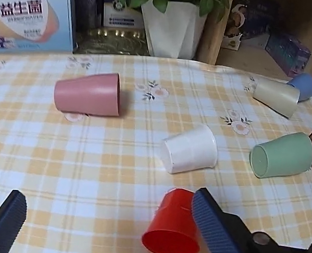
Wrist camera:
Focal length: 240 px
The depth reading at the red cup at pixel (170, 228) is 220 millimeters.
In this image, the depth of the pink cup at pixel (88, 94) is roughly 354 millimeters.
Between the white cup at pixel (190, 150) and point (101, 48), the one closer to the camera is the white cup at pixel (190, 150).
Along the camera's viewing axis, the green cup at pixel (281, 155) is 333 millimeters out.
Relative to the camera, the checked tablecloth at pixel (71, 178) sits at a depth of 301 millimeters.
